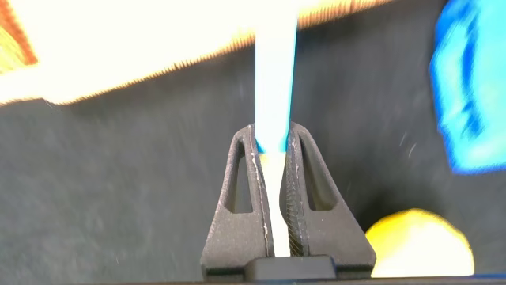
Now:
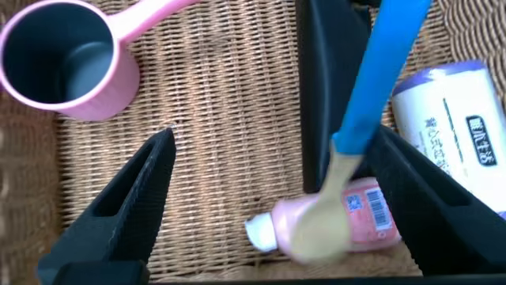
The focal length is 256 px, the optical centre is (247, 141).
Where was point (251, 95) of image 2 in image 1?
out of view
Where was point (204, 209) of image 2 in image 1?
out of view
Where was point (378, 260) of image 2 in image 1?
out of view
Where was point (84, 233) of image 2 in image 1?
on the gripper
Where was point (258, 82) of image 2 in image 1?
out of view
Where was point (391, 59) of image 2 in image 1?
moved
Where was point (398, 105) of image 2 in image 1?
out of view
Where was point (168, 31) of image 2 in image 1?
out of view
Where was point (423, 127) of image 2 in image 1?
out of view
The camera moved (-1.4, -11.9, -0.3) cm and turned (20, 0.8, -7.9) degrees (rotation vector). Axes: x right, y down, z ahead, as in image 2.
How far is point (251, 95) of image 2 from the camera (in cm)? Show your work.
In image 1: out of view, so can't triangulate
Depth by eye ~ 24.2 cm
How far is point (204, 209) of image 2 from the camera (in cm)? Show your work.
In image 1: out of view, so can't triangulate
Depth by eye ~ 22.6 cm
